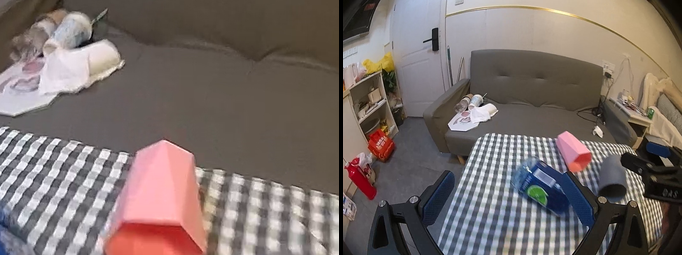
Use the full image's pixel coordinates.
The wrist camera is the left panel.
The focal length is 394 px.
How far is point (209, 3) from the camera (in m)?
0.97
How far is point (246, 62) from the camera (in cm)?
97.2
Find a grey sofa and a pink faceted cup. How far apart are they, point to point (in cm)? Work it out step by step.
Grey sofa: at (248, 44), depth ~ 99.5 cm
Pink faceted cup: at (160, 217), depth ~ 24.4 cm
Offset across the image ~ 37.4 cm
Depth offset = 99.5 - 24.4 = 75.1 cm
Distance = sqrt(offset across the image**2 + depth offset**2) = sqrt(37.4**2 + 75.1**2) = 83.9 cm
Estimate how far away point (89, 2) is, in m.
1.06
